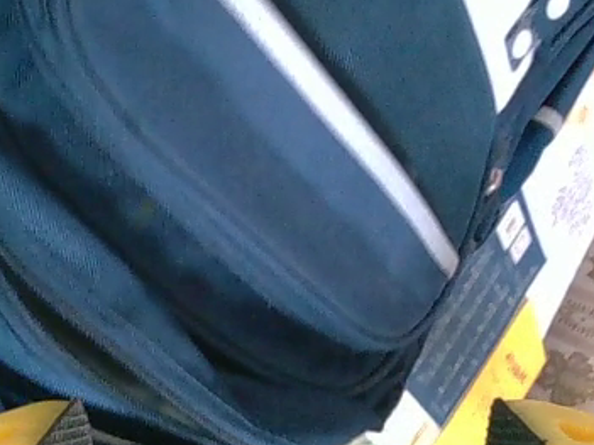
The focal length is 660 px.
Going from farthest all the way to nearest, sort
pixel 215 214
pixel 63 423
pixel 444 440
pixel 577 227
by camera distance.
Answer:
pixel 577 227 > pixel 444 440 > pixel 215 214 > pixel 63 423

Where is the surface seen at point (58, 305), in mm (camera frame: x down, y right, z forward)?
(22, -64, 177)

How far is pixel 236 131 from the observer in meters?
0.201

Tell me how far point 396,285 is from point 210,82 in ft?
0.401

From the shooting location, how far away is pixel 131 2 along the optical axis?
0.587 feet

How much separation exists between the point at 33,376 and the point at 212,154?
0.084 meters

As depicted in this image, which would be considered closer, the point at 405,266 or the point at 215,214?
the point at 215,214

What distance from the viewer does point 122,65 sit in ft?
0.579

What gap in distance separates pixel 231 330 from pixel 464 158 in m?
0.155

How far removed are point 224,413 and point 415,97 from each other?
0.160 metres

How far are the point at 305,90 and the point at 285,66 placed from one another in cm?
1.5

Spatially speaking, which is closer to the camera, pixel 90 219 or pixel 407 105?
pixel 90 219

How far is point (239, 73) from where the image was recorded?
200mm

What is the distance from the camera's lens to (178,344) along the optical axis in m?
0.202

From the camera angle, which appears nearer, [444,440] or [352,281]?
[352,281]

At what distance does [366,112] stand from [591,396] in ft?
2.038

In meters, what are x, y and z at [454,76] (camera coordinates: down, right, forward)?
(-0.067, 0.072, 0.304)

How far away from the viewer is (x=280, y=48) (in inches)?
8.64

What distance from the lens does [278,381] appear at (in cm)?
23.2

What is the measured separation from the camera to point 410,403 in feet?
1.779

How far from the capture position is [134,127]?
179 millimetres

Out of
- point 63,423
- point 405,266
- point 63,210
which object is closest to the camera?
point 63,423

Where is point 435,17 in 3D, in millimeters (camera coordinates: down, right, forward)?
(-91, 62, 292)
